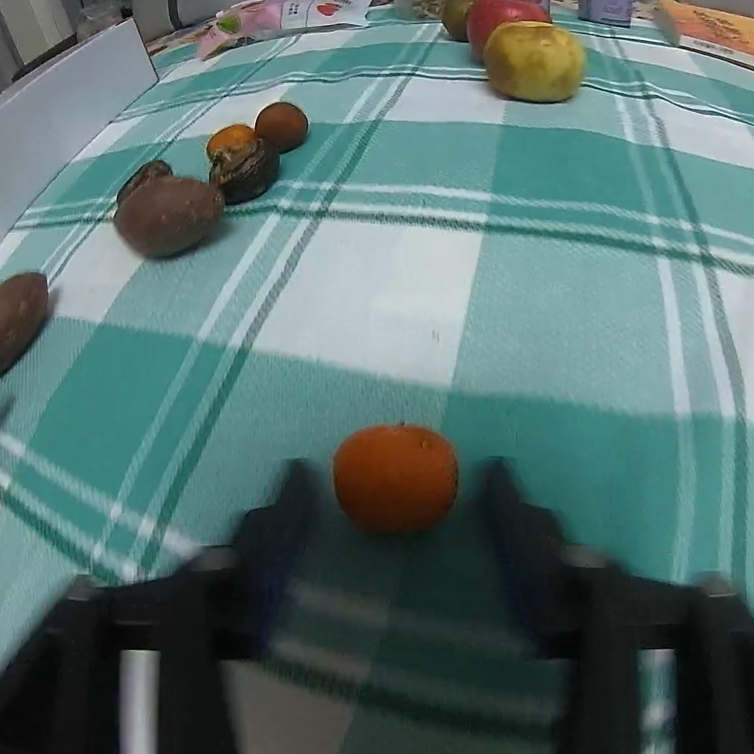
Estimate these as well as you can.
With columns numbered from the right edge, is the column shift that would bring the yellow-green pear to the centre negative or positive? positive
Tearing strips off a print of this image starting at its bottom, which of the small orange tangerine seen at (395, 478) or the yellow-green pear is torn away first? the small orange tangerine
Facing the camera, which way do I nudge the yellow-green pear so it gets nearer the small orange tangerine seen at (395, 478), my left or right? right
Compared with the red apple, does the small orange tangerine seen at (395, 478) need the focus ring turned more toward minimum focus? yes
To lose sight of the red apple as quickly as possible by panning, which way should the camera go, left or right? left
